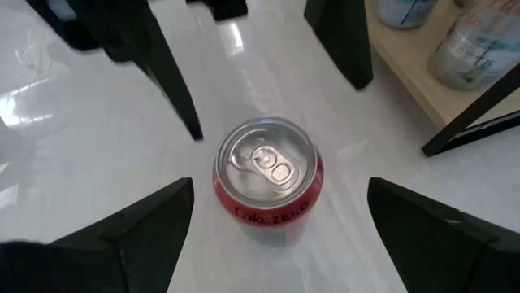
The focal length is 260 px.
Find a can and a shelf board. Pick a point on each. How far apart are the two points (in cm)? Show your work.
Can: at (268, 183), depth ≈ 13.6 cm
Shelf board: at (422, 81), depth ≈ 25.0 cm
Offset in the image plane ≈ 17.3 cm
Depth offset = 25.0 - 13.6 = 11.4 cm
Distance = √(offset in the image plane² + depth offset²) = √(17.3² + 11.4²) = 20.7 cm
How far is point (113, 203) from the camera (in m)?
0.269
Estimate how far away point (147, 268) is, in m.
0.068
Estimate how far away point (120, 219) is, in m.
0.067
